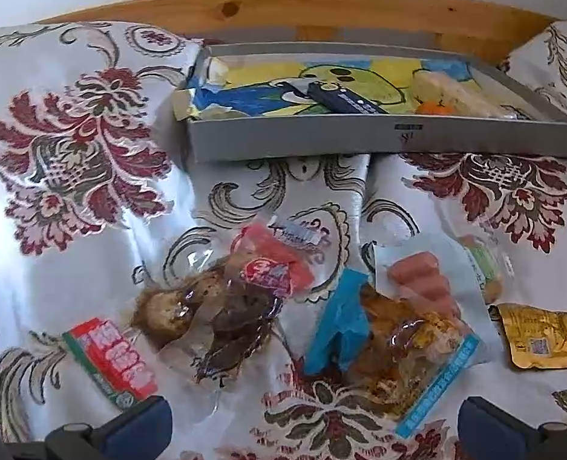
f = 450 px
Pixel (399, 46) lies at roughly 54.3 centimeters from the camera.
Looking at pixel (396, 118) and pixel (413, 26), the one further back is pixel (413, 26).
When pixel (236, 129) and pixel (192, 404) are compared by distance to the camera, the closer is pixel (192, 404).
Of pixel (110, 179) and pixel (244, 291), the one sitting further away is pixel (110, 179).
